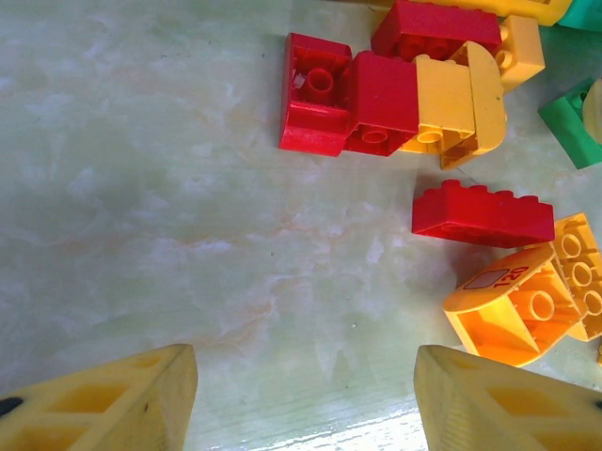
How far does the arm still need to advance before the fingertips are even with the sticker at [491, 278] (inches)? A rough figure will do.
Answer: 3 in
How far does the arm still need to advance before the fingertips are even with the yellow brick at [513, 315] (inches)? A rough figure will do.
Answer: 2 in
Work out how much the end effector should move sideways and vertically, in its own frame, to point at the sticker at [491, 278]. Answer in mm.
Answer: 93 mm right, then 41 mm down
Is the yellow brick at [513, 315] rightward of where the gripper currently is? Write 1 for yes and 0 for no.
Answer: 1
